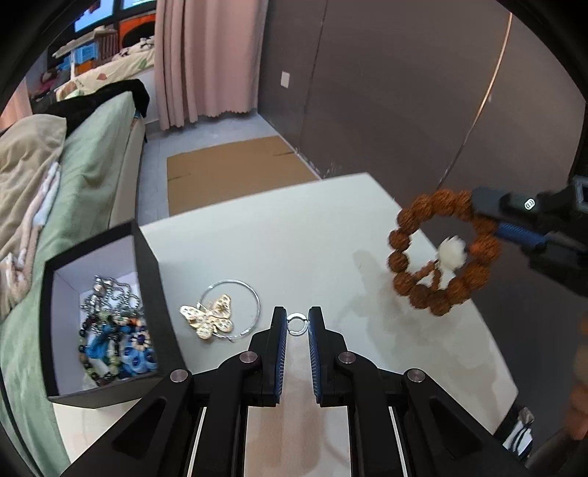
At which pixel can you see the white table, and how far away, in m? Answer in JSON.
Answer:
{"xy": [294, 239], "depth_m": 0.207}

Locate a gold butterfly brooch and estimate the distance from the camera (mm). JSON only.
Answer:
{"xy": [211, 317], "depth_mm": 153}

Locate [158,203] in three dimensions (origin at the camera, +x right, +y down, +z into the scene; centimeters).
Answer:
(-55.7, -21.0, 78.3)

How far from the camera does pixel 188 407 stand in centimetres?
4.8

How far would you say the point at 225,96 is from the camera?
1.126 meters

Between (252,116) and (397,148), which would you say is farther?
(252,116)

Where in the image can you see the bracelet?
(404, 219)

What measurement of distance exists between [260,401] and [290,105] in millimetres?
1234

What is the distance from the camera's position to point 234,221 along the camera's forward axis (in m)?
0.211

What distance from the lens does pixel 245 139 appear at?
3.693ft

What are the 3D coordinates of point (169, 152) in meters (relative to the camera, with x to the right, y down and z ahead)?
(-0.693, -0.564, 1.005)

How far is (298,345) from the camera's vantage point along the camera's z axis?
0.500ft

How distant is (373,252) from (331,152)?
75.6cm

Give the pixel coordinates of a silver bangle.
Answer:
(254,297)

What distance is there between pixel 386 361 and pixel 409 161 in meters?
0.572

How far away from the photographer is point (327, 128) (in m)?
0.802

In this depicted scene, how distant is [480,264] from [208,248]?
0.666 feet

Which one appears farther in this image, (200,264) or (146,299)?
(200,264)

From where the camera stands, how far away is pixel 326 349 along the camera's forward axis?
0.076 m

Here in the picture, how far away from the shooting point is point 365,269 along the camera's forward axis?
196mm

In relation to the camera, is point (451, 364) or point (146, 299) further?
point (451, 364)

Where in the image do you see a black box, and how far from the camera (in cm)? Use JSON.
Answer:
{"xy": [145, 250], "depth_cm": 14.0}

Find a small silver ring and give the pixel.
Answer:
(297, 324)
